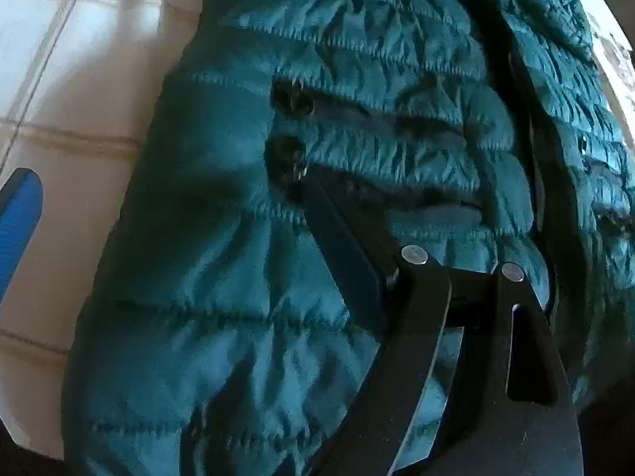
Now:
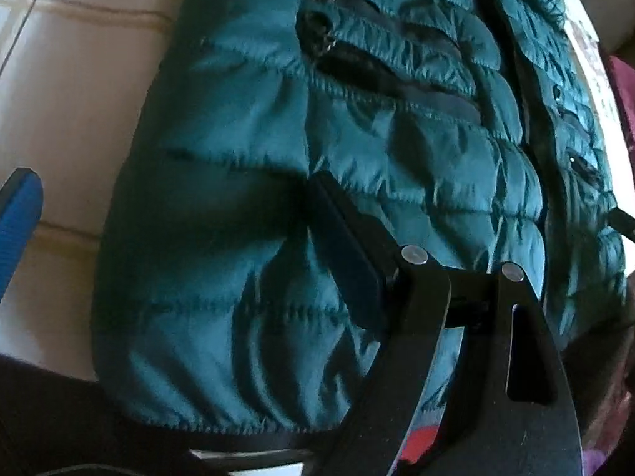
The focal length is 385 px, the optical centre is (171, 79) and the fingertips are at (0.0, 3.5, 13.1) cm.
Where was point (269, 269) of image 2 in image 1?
[216, 398]
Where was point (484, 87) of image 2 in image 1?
[488, 178]
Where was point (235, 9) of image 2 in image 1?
[192, 151]
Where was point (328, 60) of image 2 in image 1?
[300, 188]
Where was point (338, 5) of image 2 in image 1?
[318, 118]
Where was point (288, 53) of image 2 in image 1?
[251, 190]
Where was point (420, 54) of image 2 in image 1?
[414, 156]
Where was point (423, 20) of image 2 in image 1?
[422, 110]
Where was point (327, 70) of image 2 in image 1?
[298, 198]
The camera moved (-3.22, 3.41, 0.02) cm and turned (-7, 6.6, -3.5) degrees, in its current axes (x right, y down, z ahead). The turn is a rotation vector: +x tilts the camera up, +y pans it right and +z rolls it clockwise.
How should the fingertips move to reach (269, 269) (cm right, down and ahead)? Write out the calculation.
Same point in image 1: (216, 398)
Lens distortion: large, but it has little effect on this depth
Corrected for the turn = (216, 398) rotated by (7, -6.6, 3.5) degrees = (153, 325)
Disparity in x = 153 - 269 = -116 px
Pixels from centre = 153 - 171 = -18 px
Depth = (focal length × move right - pixels from centre × move ahead) / disparity = (385 × (-3.22) - (-18) × 0.02) / (-116) = (-1239.7 - (-0.36)) / (-116) = -1239.34 / (-116) = 10.7 cm
Right of the camera ≈ 3.0 cm
Down from the camera ≈ 5.9 cm
Offset = (right, down, depth) - fingertips = (3.0, 5.9, 10.7) - (0.0, 3.5, 13.1) = (3.0, 2.4, -2.4) cm
Between the fingers? maybe
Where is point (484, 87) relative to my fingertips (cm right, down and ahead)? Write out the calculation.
Same point in image 1: (488, 178)
Lens distortion: too large to triangulate
Depth by eye ≈ 15.4 cm
Right of the camera ≈ 16.5 cm
Down from the camera ≈ 0.4 cm
Offset = (right, down, depth) - fingertips = (16.5, 0.4, 15.4) - (0.0, 3.5, 13.1) = (16.5, -3.1, 2.3) cm
Between the fingers? no
